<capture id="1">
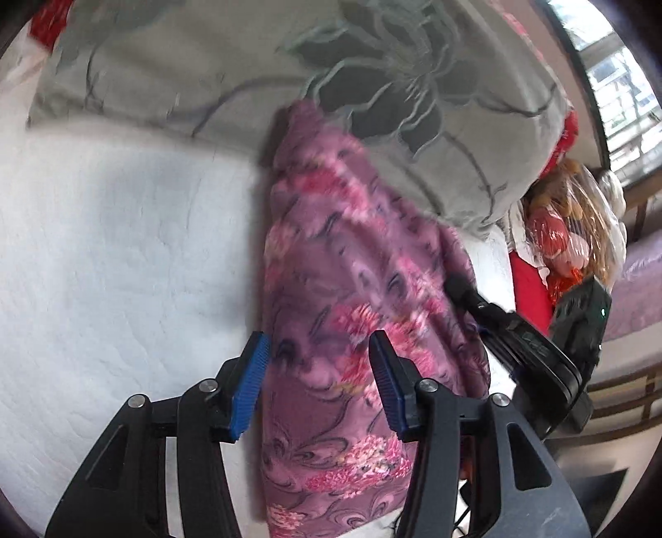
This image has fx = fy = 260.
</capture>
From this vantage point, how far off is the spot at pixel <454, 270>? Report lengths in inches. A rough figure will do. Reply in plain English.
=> The camera's distance to the spot at pixel <454, 270> comes out to 9 inches.
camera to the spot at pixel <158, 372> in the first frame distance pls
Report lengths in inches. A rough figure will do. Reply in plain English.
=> Along the camera's viewing axis, the spot at pixel <158, 372> in the first frame is 5 inches out.
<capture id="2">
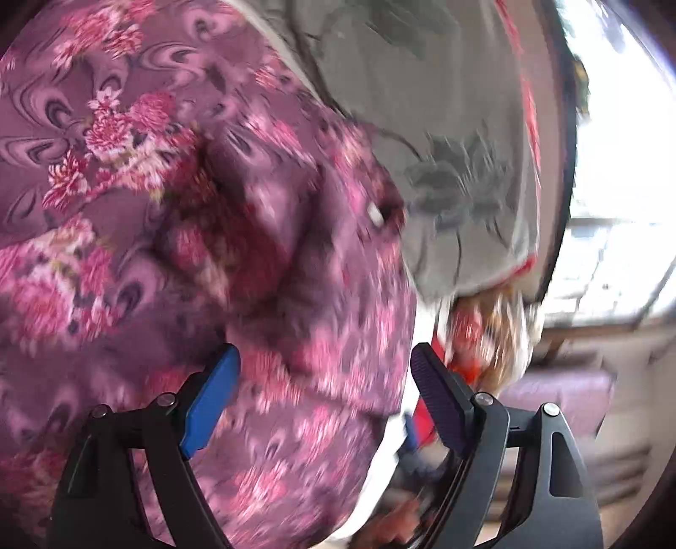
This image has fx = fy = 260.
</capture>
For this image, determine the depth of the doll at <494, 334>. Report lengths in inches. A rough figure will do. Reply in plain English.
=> The distance between the lens and the doll at <494, 334> is 33 inches.
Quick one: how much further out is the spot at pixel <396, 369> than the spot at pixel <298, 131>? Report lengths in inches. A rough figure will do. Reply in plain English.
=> The depth of the spot at pixel <396, 369> minus the depth of the spot at pixel <298, 131> comes out to 5 inches.
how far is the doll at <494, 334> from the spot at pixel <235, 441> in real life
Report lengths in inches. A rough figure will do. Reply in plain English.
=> The distance separating the spot at pixel <235, 441> and the doll at <494, 334> is roughly 39 inches.
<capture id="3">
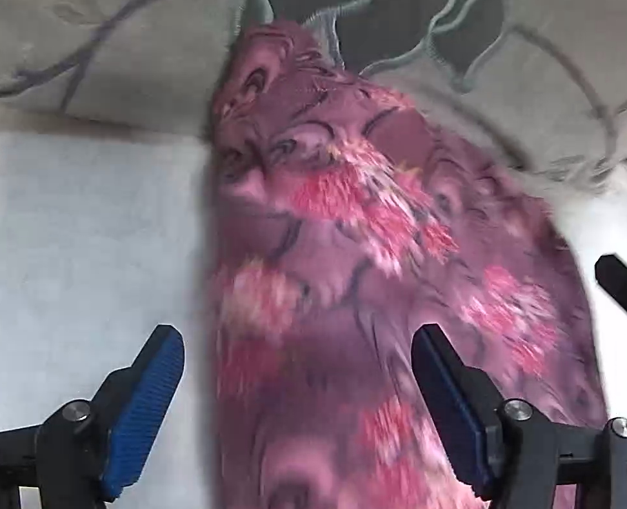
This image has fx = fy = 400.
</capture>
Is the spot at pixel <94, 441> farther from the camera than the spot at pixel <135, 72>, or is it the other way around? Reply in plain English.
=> As for the spot at pixel <94, 441> and the spot at pixel <135, 72>, the farther away is the spot at pixel <135, 72>.
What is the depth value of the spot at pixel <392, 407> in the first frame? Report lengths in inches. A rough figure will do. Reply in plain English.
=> By my estimate, the spot at pixel <392, 407> in the first frame is 3 inches from the camera.
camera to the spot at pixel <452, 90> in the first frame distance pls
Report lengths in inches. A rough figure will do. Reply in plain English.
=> The spot at pixel <452, 90> in the first frame has a depth from the camera of 7 inches.
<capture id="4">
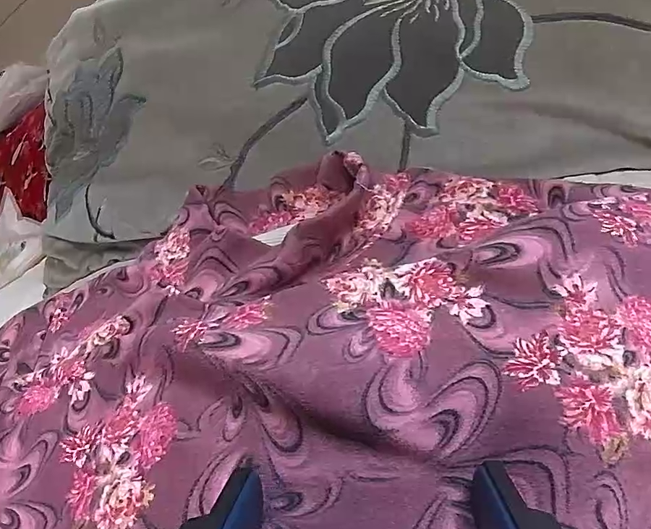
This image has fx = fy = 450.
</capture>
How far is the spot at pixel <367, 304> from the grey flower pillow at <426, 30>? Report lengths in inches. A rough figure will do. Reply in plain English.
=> Taking depth into account, the spot at pixel <367, 304> and the grey flower pillow at <426, 30> are 7 inches apart.
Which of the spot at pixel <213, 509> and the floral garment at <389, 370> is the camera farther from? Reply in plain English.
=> For the spot at pixel <213, 509> versus the floral garment at <389, 370>, the deeper object is the floral garment at <389, 370>.
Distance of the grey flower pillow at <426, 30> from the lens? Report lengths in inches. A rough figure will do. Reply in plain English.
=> The image puts the grey flower pillow at <426, 30> at a depth of 9 inches.
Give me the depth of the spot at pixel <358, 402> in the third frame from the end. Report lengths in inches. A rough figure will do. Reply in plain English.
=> The camera depth at the spot at pixel <358, 402> in the third frame from the end is 9 inches.
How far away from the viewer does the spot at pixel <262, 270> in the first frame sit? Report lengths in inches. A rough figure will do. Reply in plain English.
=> From the lens, the spot at pixel <262, 270> in the first frame is about 7 inches away.
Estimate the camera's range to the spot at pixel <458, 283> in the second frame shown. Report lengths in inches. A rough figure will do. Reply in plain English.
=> The spot at pixel <458, 283> in the second frame shown is at a depth of 17 inches.
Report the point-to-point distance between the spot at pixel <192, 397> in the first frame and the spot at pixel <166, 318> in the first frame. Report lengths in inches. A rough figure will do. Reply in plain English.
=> The Euclidean distance from the spot at pixel <192, 397> in the first frame to the spot at pixel <166, 318> in the first frame measures 4 inches.
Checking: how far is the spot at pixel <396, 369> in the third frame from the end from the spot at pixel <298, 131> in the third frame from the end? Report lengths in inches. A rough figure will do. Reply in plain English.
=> Measured point to point, the spot at pixel <396, 369> in the third frame from the end and the spot at pixel <298, 131> in the third frame from the end are 11 inches apart.
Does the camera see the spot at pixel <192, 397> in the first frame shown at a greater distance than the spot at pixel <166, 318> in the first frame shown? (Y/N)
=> N.
